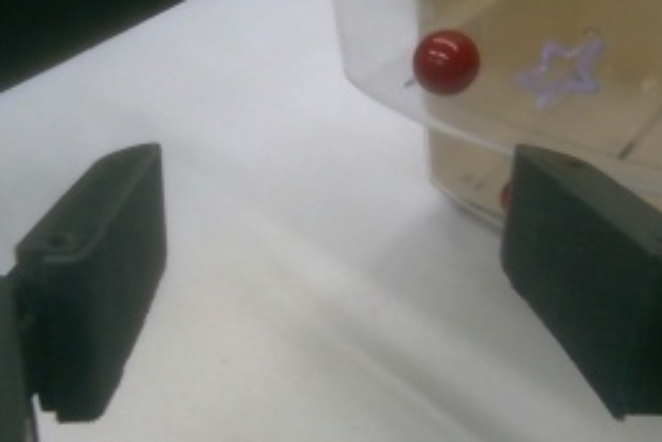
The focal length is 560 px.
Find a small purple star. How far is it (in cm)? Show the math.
Pixel: (555, 83)
Endpoints: (520, 81), (597, 60)
Size in the image = sqrt((597 - 520)**2 + (81 - 60)**2) = 80 px
True size ~ 1.8 cm
Distance from the camera = focal length * true size / size in the image = 560 * 1.8 / 80 = 12.6 cm
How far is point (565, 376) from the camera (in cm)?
21.5
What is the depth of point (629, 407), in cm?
6.9
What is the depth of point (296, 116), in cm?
39.6
